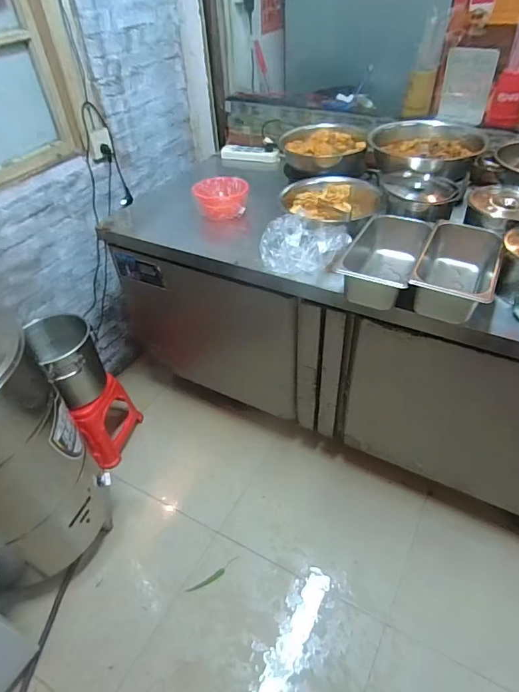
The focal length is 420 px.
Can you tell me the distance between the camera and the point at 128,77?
1.663 metres

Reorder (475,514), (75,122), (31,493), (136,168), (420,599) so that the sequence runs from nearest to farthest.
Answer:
(31,493)
(420,599)
(475,514)
(75,122)
(136,168)

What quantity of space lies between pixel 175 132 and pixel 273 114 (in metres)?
0.454

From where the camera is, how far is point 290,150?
150.5 centimetres

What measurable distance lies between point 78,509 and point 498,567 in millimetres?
1292

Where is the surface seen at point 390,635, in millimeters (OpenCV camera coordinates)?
(376, 833, 1150)

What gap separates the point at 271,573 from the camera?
1289 millimetres

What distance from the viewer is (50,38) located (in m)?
1.425

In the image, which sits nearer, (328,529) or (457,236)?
(457,236)

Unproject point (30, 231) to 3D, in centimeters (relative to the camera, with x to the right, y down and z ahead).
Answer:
(-74.9, -36.8, 142.6)

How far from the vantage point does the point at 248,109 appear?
72.78 inches

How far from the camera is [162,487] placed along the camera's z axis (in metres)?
1.551

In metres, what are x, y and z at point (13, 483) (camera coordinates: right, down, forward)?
(-0.609, 0.342, 1.029)

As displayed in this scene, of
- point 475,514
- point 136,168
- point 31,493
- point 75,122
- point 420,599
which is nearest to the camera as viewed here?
point 31,493

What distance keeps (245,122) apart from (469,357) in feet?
4.549

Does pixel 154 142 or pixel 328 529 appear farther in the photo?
pixel 154 142

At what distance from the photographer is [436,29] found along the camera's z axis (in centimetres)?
146.1

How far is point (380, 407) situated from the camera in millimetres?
1299

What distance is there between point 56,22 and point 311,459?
5.476 feet

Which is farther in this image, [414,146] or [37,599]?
[414,146]

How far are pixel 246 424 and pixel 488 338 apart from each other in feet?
3.310

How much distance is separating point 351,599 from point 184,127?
200.1cm

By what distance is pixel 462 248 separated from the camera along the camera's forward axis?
112.8cm
